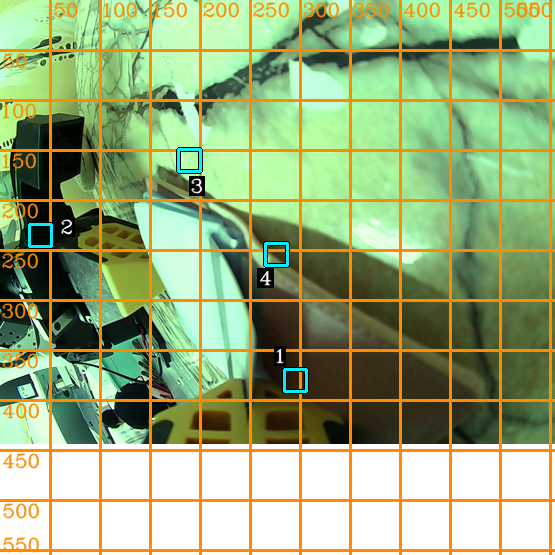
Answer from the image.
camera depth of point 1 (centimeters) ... 7.5
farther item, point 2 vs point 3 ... point 2
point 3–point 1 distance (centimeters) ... 8.8
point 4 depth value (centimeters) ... 8.4
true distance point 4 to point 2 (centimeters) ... 16.9
